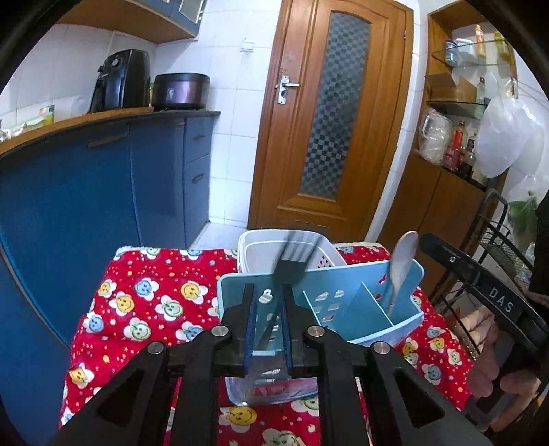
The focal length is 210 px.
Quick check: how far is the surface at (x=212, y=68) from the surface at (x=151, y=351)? About 141.9 cm
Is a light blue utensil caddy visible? Yes
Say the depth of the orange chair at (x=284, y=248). The camera can't see the orange chair from here.
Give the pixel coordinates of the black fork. (x=290, y=264)
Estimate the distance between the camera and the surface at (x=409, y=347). About 23.1 cm
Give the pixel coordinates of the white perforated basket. (x=261, y=244)
